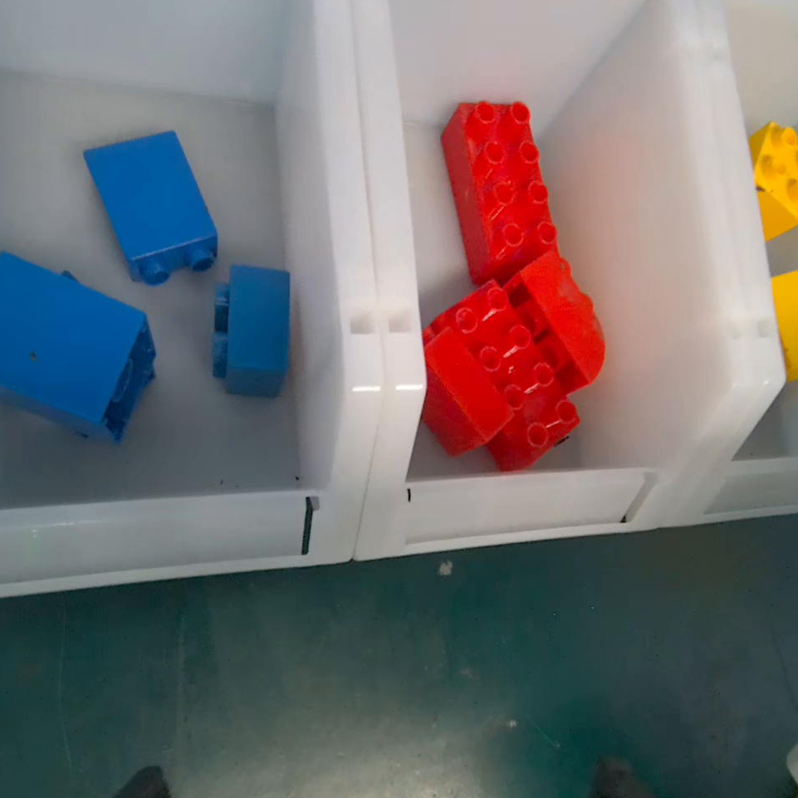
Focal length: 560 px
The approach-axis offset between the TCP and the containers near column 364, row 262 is 8.5cm.
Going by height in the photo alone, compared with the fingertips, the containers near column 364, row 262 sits higher.
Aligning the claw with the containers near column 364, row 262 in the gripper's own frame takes 0.2cm to the left and 6.3cm up.
